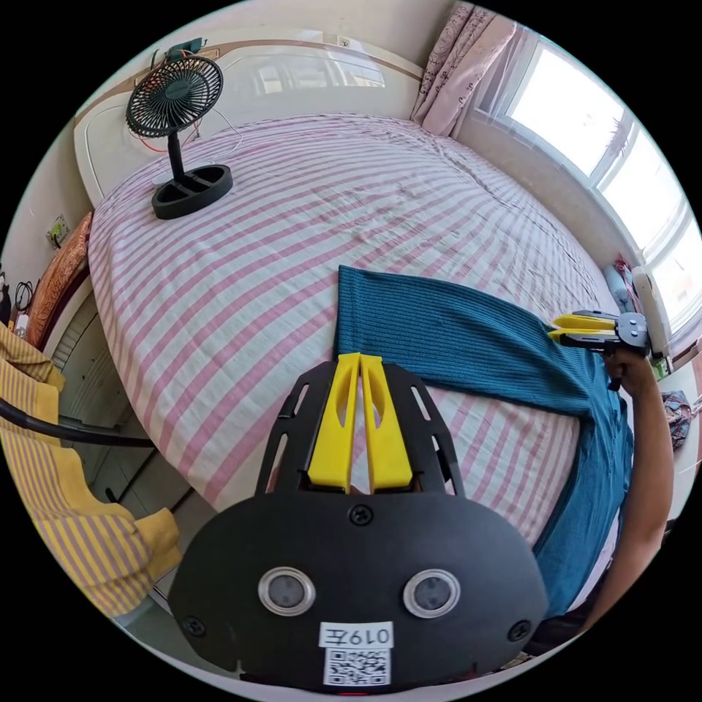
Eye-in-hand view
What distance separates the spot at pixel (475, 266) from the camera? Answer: 0.37 metres.
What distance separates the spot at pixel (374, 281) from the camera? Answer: 0.31 metres.
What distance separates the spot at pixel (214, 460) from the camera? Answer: 0.18 metres.
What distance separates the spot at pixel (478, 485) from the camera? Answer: 0.22 metres.
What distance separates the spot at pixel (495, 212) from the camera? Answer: 0.56 metres.
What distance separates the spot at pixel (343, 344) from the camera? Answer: 0.25 metres.
